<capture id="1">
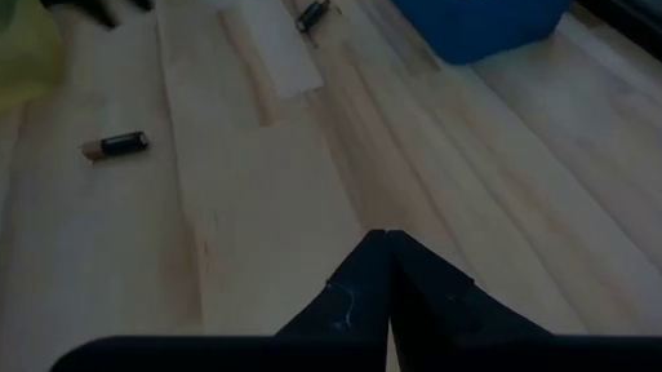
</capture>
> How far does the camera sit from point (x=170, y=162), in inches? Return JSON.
{"result_in": 13.1}
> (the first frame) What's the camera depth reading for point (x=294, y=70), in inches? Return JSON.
{"result_in": 14.9}
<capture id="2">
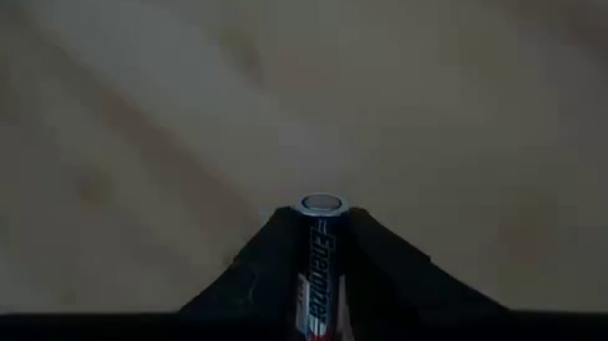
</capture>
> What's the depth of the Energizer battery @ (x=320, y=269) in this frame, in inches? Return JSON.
{"result_in": 3.8}
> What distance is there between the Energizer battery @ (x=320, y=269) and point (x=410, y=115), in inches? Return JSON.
{"result_in": 3.3}
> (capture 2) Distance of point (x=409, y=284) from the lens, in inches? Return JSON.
{"result_in": 2.6}
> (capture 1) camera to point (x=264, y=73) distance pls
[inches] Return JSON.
{"result_in": 15.0}
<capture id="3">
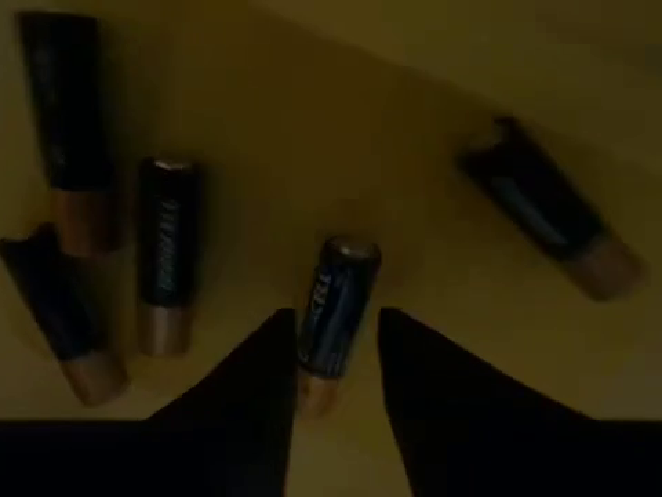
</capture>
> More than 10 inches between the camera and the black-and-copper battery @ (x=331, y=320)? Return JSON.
{"result": false}
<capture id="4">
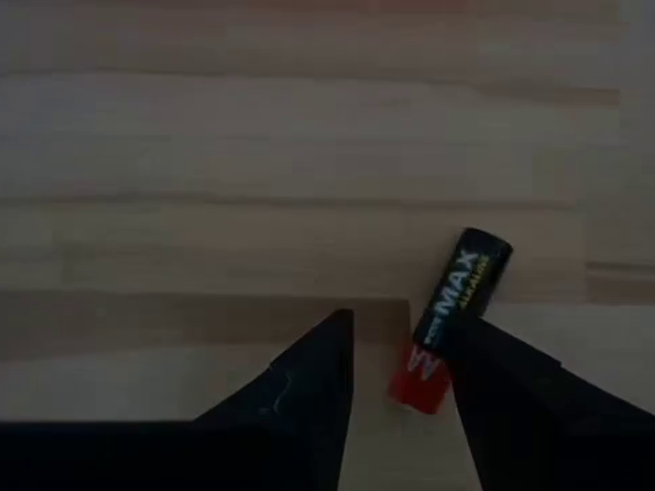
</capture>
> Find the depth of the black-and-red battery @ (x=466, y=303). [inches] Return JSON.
{"result_in": 4.3}
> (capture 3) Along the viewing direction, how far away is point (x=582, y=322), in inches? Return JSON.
{"result_in": 4.8}
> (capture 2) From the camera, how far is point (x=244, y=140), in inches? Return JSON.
{"result_in": 6.7}
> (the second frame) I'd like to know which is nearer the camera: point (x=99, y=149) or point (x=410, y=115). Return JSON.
{"result": "point (x=410, y=115)"}
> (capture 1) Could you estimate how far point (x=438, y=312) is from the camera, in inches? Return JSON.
{"result_in": 2.5}
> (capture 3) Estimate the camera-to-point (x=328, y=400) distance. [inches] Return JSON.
{"result_in": 4.7}
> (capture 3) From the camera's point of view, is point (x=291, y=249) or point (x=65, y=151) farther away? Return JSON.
{"result": "point (x=291, y=249)"}
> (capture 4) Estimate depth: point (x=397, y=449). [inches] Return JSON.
{"result_in": 4.7}
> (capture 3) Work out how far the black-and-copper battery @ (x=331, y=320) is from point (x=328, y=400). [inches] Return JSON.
{"result_in": 1.0}
